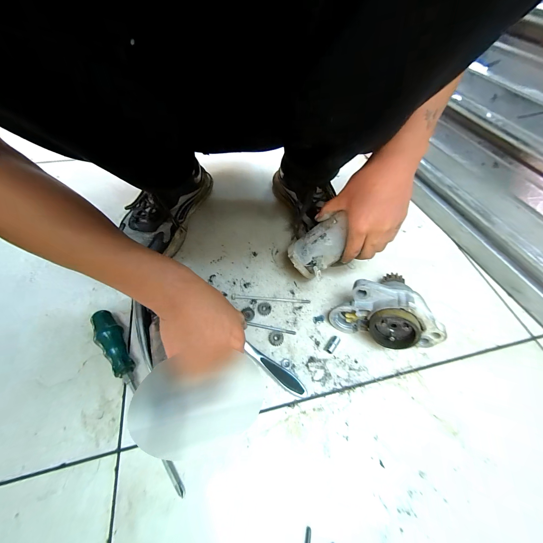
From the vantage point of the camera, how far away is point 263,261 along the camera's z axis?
423mm

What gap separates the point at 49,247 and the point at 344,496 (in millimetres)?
396

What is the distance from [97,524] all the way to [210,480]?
0.111m

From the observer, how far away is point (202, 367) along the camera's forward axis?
0.804 ft

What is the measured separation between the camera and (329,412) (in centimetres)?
29.8

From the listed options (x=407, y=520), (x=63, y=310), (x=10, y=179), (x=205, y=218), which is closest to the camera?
(x=10, y=179)

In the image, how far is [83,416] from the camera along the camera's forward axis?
0.278m

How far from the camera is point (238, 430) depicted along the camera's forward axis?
0.925 feet

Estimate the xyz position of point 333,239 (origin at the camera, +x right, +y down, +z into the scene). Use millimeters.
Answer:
(89, -46, 332)

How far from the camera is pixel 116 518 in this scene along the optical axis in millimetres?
234

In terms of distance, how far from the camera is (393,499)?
0.836 feet

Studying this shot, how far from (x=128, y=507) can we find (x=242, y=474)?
119mm

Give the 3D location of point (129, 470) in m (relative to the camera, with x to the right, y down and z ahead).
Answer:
(-0.157, 0.220, 0.255)

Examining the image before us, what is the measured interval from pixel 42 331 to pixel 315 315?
1.317 feet

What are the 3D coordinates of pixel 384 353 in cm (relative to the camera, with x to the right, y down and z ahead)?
(16.8, 12.2, 34.3)

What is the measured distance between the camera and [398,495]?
258mm

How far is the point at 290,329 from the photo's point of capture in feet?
1.164

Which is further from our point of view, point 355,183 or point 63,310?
point 63,310

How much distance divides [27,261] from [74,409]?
0.921 feet

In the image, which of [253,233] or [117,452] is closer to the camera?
[117,452]

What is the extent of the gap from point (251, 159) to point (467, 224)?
1.576 ft

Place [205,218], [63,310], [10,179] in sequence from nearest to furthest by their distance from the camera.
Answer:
[10,179] → [63,310] → [205,218]

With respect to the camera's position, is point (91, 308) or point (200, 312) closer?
point (200, 312)
